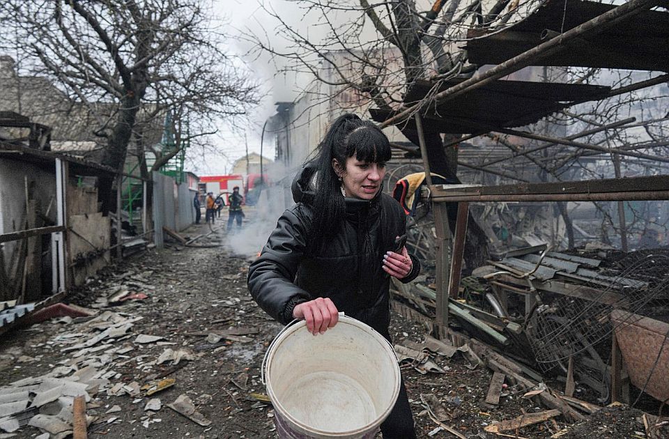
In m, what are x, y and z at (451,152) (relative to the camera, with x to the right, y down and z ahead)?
(2.55, -1.47, 8.05)

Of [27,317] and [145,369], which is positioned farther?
[27,317]

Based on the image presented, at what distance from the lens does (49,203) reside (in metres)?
6.98

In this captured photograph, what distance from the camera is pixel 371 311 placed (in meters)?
2.04

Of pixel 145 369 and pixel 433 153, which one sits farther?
pixel 433 153

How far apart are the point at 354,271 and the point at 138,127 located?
42.4 ft

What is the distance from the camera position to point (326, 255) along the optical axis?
74.5 inches

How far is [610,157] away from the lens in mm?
10031

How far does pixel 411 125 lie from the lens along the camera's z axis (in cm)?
591

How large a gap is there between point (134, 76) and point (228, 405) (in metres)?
10.7

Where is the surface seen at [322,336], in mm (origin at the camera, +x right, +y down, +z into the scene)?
(-53, 513, 1613)

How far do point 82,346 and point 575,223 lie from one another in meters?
18.6

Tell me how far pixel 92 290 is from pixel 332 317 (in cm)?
779

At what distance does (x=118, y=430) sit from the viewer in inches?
128

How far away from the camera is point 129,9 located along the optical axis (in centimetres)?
955

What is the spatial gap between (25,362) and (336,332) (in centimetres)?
487

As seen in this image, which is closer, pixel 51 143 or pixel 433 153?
pixel 433 153

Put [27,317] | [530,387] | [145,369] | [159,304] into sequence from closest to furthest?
[530,387]
[145,369]
[27,317]
[159,304]

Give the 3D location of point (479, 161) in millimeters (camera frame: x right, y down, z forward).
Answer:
(5912, -2379, 15102)

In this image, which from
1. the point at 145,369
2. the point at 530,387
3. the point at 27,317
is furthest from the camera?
the point at 27,317

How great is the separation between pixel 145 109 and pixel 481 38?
12526 millimetres

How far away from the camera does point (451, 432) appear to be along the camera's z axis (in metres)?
3.07

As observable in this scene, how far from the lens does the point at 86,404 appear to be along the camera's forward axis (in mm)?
3533
